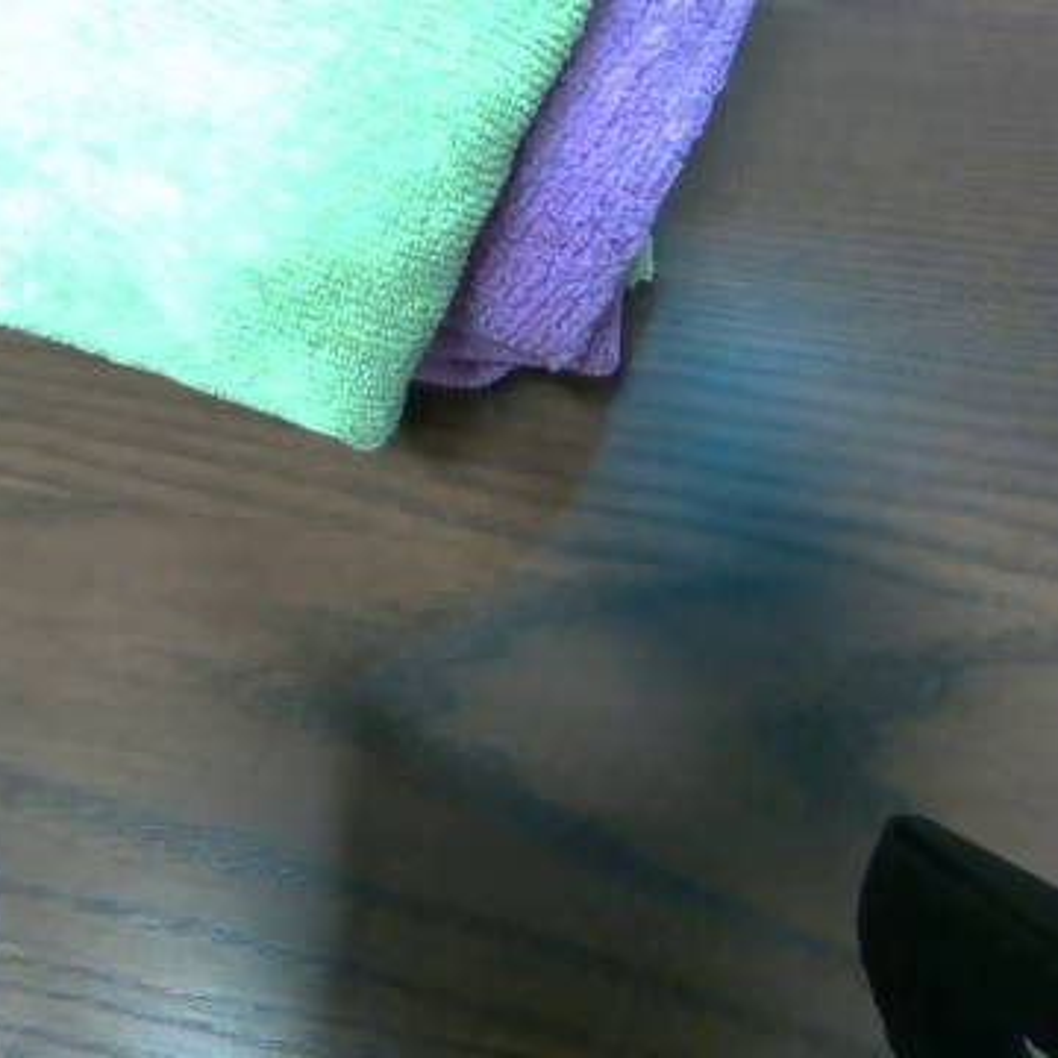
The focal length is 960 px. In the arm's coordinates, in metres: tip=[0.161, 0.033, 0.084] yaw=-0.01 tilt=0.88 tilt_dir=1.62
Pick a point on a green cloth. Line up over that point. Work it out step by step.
Green cloth: pixel (180, 180)
Going straight down, the gripper lands at: (434, 915)
Gap right in the picture ≈ -0.036 m
Gap up in the picture ≈ 0.105 m
Picture right, in the arm's axes = (cos(yaw), sin(yaw)) = (cos(-0.01), sin(-0.01)) = (1.000, -0.010)
Picture up, in the arm's axes = (-sin(yaw), cos(yaw)) = (0.010, 1.000)
Move = gap right × picture right + gap up × picture up = -0.036 × (1.000, -0.010) + 0.105 × (0.010, 1.000) = (-0.035, 0.105) m
Goal = tip + move = (0.161, 0.033) + (-0.035, 0.105) = (0.126, 0.138) m
Distance to move = √((-0.035)² + 0.105²) = 0.111 m
Lined up already (within 0.02 m)? 0.111 ≥ 0.02, so no
